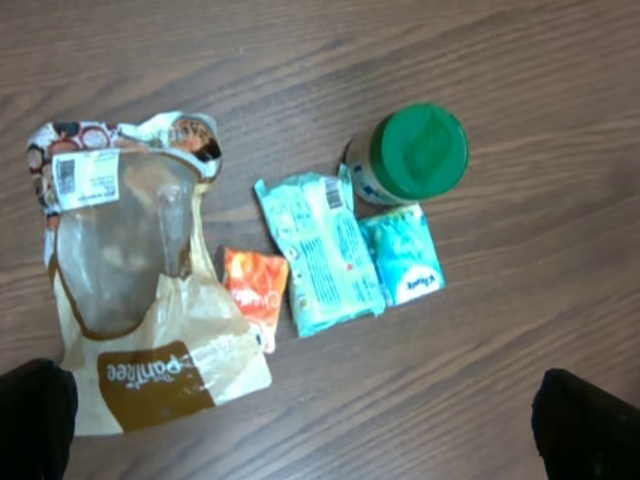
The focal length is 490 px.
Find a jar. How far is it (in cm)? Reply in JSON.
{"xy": [406, 156], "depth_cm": 33.1}
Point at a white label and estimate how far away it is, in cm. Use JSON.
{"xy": [83, 170], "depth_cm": 33.6}
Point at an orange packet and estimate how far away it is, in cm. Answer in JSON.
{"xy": [257, 273], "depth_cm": 36.3}
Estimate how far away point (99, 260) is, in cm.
34.3
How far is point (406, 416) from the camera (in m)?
0.411
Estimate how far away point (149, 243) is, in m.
0.338
